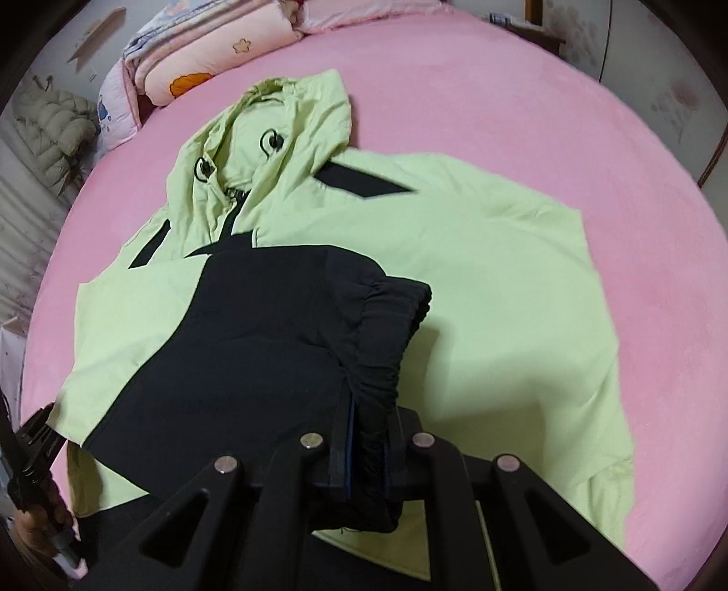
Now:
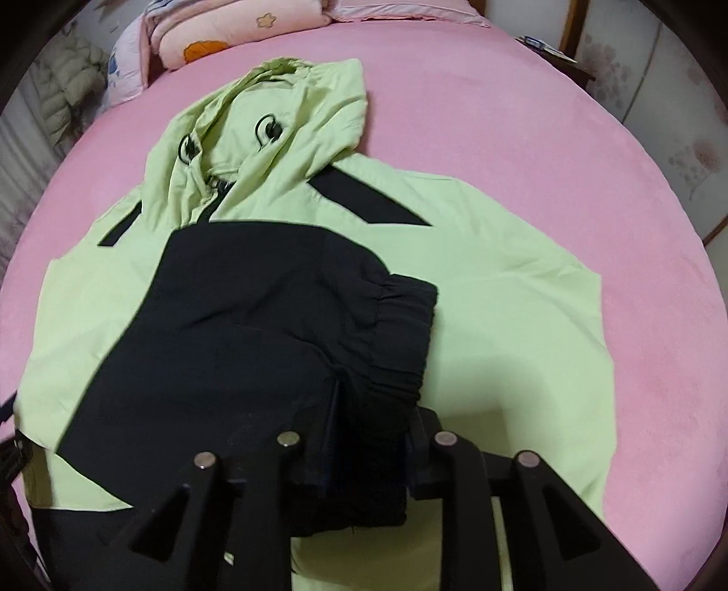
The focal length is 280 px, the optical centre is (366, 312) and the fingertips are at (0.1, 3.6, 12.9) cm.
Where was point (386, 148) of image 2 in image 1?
[374, 139]
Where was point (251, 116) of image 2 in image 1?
[253, 133]
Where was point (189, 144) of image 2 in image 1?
[204, 165]
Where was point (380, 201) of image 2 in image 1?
[374, 181]
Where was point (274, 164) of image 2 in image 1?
[282, 168]
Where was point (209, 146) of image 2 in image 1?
[221, 164]
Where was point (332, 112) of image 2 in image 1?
[323, 119]
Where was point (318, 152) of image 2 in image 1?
[317, 153]
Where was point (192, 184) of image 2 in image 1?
[213, 197]
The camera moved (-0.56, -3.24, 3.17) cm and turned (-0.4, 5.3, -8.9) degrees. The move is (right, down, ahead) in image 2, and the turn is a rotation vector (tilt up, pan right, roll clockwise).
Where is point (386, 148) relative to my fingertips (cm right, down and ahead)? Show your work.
Same point in image 1: (374, 139)
Lens distortion: too large to triangulate
Estimated depth ~ 22.1 cm
Right of the camera ~ 1.8 cm
Down from the camera ~ -14.8 cm
From the fingertips = (right, down, depth) - fingertips = (1.8, -14.8, 22.1) - (0.1, 3.6, 12.9) = (1.7, -18.4, 9.2) cm
Between the fingers? no
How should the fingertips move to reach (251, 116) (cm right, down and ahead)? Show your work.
Same point in image 1: (253, 133)
Lens distortion: too large to triangulate
Estimated depth ~ 20.6 cm
Right of the camera ~ -11.2 cm
Down from the camera ~ -19.2 cm
From the fingertips = (right, down, depth) - fingertips = (-11.2, -19.2, 20.6) - (0.1, 3.6, 12.9) = (-11.3, -22.8, 7.7) cm
Between the fingers? no
